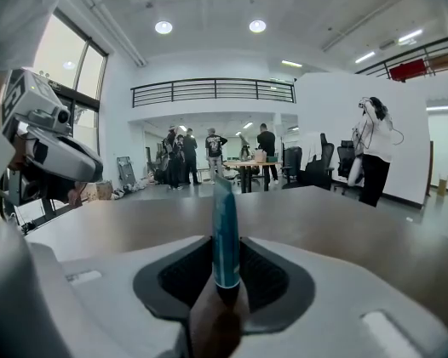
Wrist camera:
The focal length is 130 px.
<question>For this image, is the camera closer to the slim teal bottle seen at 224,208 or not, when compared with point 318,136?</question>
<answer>yes</answer>
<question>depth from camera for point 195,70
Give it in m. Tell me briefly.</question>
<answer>The distance from the camera to point 195,70 is 3.69m.</answer>
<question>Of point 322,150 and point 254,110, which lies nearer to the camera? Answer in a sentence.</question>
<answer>In this photo, of point 322,150 and point 254,110, the one closer to the camera is point 322,150.</answer>
